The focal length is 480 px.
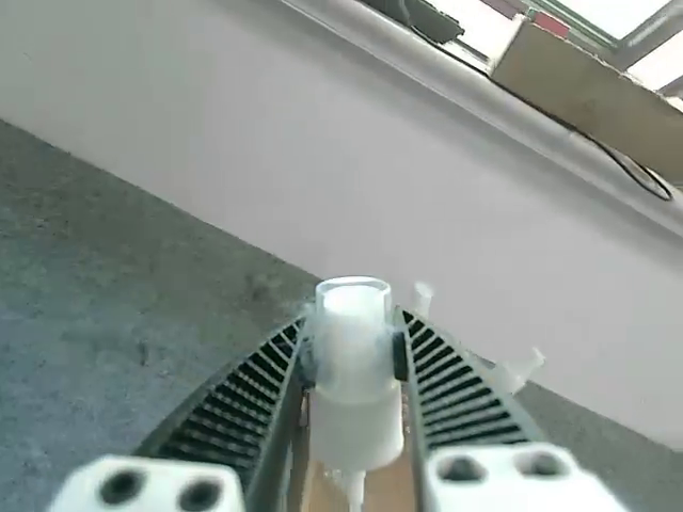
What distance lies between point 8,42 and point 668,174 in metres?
0.594

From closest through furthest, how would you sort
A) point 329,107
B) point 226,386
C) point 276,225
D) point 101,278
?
1. point 226,386
2. point 101,278
3. point 329,107
4. point 276,225

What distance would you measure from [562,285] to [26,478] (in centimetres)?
50.0

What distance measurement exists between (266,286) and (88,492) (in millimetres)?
424

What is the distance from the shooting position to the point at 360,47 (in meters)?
0.418

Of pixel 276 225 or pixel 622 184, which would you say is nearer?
pixel 622 184

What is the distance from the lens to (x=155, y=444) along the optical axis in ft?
0.281

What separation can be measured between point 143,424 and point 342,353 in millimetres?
258

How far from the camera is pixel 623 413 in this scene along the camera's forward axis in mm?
609

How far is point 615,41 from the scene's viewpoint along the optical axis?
65.9 cm

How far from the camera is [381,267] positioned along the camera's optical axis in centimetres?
53.3

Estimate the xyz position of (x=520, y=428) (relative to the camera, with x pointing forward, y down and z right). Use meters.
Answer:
(0.085, 0.031, 0.032)

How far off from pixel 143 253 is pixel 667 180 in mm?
457

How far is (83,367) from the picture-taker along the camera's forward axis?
333mm

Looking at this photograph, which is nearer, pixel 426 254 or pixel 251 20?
pixel 251 20

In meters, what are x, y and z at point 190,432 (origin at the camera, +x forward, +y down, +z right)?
(0.089, 0.033, -0.028)

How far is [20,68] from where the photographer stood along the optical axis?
0.457 m

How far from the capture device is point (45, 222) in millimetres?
417

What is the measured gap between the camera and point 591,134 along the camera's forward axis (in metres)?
0.391

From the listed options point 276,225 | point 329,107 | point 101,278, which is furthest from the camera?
point 276,225

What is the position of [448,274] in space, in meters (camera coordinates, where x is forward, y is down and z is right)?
(0.531, 0.022, 0.120)

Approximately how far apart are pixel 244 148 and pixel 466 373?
0.419 meters
